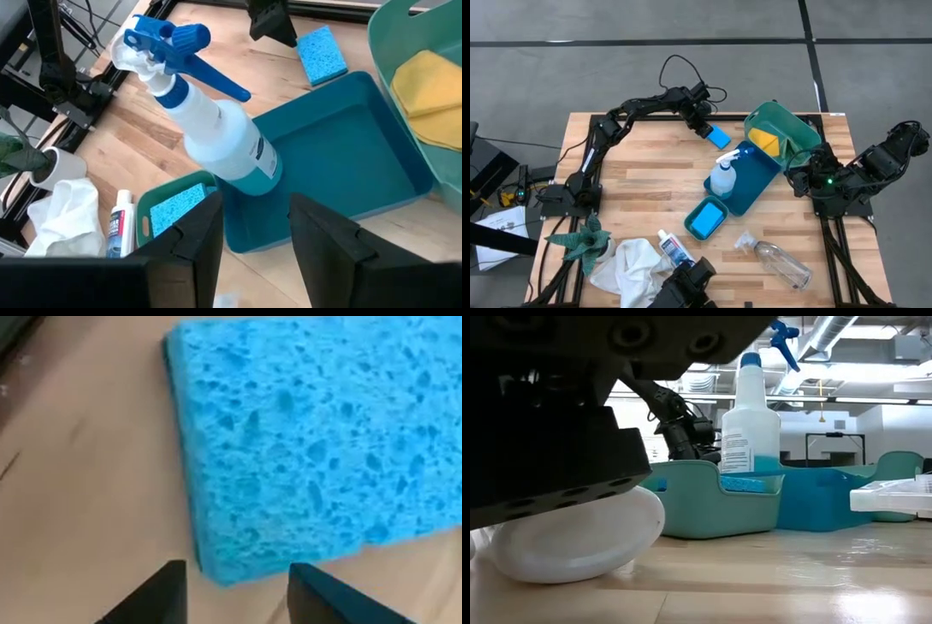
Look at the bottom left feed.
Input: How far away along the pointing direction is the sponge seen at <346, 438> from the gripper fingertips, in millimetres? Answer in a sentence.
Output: The forward distance from the fingertips along the gripper's pointing direction to the sponge seen at <346, 438> is 13 millimetres.
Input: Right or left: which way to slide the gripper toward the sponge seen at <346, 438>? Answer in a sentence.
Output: For alignment with the sponge seen at <346, 438>, the direction of travel is right.
